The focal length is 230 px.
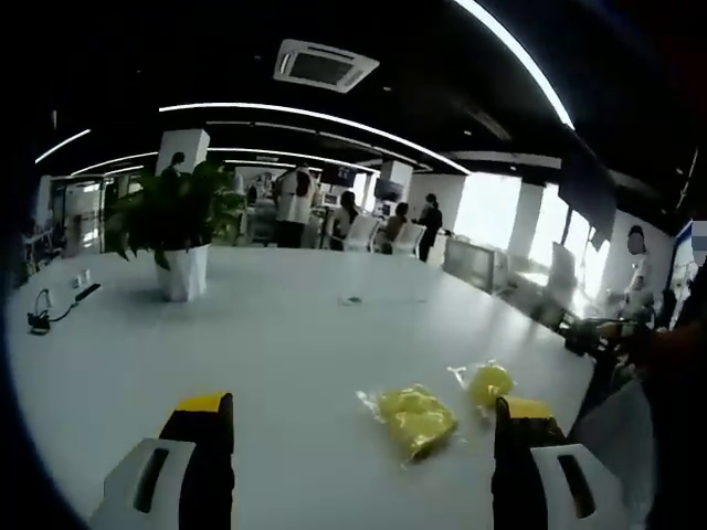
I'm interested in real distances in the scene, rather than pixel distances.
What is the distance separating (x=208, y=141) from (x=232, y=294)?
5431 millimetres

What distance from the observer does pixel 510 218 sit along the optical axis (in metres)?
4.082

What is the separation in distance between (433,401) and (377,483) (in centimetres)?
13.1

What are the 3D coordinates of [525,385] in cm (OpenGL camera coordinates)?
(33.8, -21.2, -37.4)

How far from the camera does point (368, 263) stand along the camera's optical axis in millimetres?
1038

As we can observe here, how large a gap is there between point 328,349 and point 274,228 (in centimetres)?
294.8

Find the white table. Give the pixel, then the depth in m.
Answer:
(276, 353), 0.362 m

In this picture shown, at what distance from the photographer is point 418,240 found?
3246mm

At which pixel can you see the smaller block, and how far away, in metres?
(488, 383), 0.324 metres

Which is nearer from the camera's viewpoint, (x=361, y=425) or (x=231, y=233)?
(x=361, y=425)

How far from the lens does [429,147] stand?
14.376ft

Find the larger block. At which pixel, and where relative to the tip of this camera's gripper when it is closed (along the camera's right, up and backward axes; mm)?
(414, 417), offset (63, -109, -120)

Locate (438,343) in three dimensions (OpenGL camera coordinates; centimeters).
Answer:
(16.4, -13.1, -49.5)

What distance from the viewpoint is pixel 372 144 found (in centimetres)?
501.4

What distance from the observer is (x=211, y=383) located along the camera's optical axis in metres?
0.257

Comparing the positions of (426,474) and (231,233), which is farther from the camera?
(231,233)

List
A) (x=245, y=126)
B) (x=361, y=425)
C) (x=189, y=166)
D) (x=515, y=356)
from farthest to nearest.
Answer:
1. (x=245, y=126)
2. (x=189, y=166)
3. (x=515, y=356)
4. (x=361, y=425)

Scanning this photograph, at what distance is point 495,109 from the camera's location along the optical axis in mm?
2224

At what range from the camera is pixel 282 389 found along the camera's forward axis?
0.962 ft

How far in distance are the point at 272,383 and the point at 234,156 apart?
6.484 m
